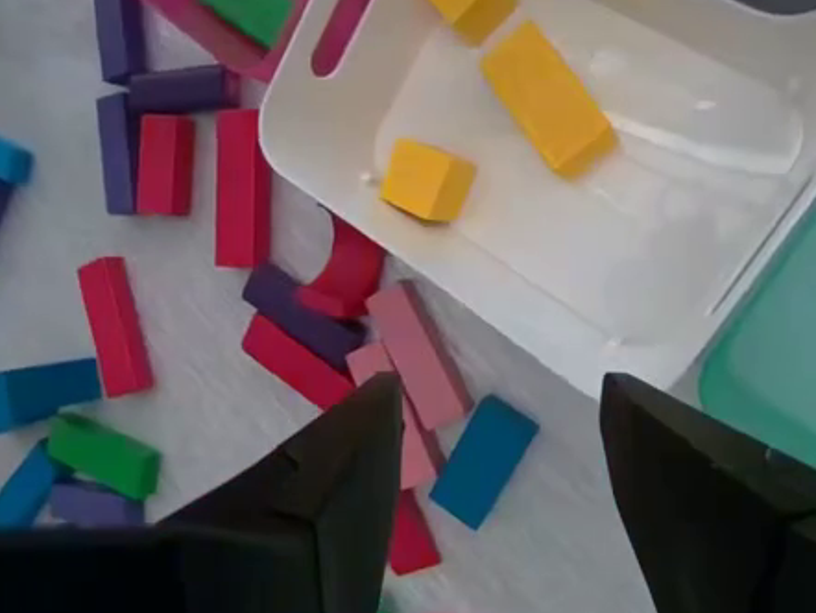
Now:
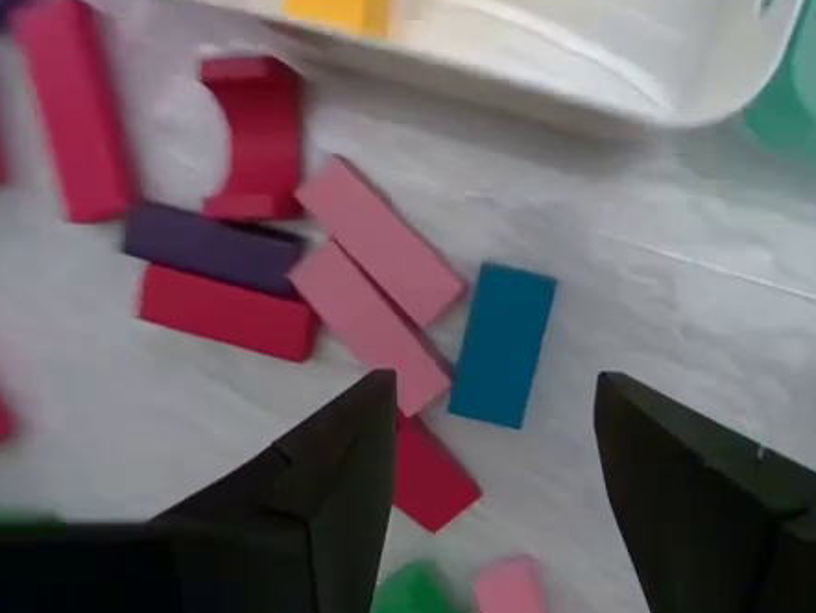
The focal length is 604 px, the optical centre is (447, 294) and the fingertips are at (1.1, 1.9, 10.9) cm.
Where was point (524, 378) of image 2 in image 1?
[488, 494]
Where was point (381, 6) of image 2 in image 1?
[459, 193]
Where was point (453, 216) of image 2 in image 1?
[476, 351]
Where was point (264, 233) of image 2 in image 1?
[337, 321]
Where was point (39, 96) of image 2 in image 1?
[220, 175]
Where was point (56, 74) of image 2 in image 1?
[233, 161]
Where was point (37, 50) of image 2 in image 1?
[227, 144]
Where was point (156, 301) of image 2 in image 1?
[254, 340]
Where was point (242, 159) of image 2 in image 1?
[336, 261]
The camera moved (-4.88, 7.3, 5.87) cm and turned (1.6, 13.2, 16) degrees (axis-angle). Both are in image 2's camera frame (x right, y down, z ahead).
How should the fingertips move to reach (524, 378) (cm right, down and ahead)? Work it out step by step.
Match in image 1: (488, 494)
Lens distortion: small
With the camera's turn undone = (488, 494) rotated by (-1.6, -13.2, -16) degrees = (406, 513)
Disparity in y = 513 - 378 = 135 px
Pixels from centre = 513 - 294 = 219 px
Depth = (focal length * move down - pixels from centre * move ahead) / disparity = (604 * 7.3 - 219 * 5.87) / 135 = (4409.2 - 1285.53) / 135 = 3123.67 / 135 = 23.1 cm
Right of the camera = (x - centre x) * depth / focal length = (524 - 447) * 23.1 / 604 = 2.9 cm
Down from the camera = (y - centre y) * depth / focal length = (378 - 294) * 23.1 / 604 = 3.2 cm
From the fingertips = (right, down, depth) - fingertips = (2.9, 3.2, 23.1) - (1.1, 1.9, 10.9) = (1.8, 1.3, 12.2) cm
Between the fingers? no
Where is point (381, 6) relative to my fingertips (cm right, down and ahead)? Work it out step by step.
Match in image 1: (459, 193)
Lens distortion: small
With the camera's turn undone = (459, 193) rotated by (-1.6, -13.2, -16) degrees = (293, 228)
Disparity in y = 228 - 6 = 222 px
Pixels from centre = 228 - 294 = -66 px
Depth = (focal length * move down - pixels from centre * move ahead) / disparity = (604 * 7.3 - (-66) * 5.87) / 222 = (4409.2 - (-387.42)) / 222 = 4796.62 / 222 = 21.6 cm
Right of the camera = (x - centre x) * depth / focal length = (381 - 447) * 21.6 / 604 = -2.4 cm
Down from the camera = (y - centre y) * depth / focal length = (6 - 294) * 21.6 / 604 = -10.3 cm
From the fingertips = (right, down, depth) - fingertips = (-2.4, -10.3, 21.6) - (1.1, 1.9, 10.9) = (-3.5, -12.2, 10.7) cm
Between the fingers? no
